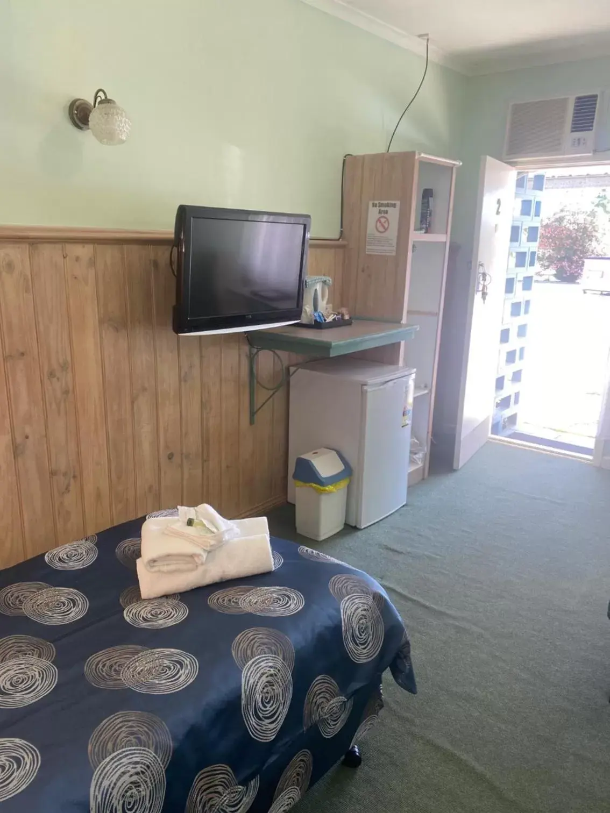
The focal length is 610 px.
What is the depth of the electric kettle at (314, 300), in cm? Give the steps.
Opposite edges: (317, 276), (312, 324)
True span ≈ 23.3 cm
Span in the image = √((317 - 312)² + (324 - 276)²) = 48 px
Depth = focal length · true span / span in the image = 610 · 23.3 / 48 = 296.1 cm
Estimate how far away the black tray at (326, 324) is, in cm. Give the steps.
Opposite edges: (293, 325), (352, 319)
True span ≈ 27.9 cm
Span in the image = √((352 - 293)² + (325 - 319)²) = 59 px
Depth = focal length · true span / span in the image = 610 · 27.9 / 59 = 288.5 cm
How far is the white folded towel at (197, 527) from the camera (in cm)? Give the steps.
Opposite edges: (178, 508), (237, 534)
True span ≈ 18.2 cm
Span in the image = √((237 - 178)² + (534 - 508)²) = 64 px
Depth = focal length · true span / span in the image = 610 · 18.2 / 64 = 173.5 cm
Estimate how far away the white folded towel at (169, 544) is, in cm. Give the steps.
Opposite edges: (140, 552), (206, 552)
True span ≈ 17.3 cm
Span in the image = 206 - 140 = 66 px
Depth = focal length · true span / span in the image = 610 · 17.3 / 66 = 159.9 cm
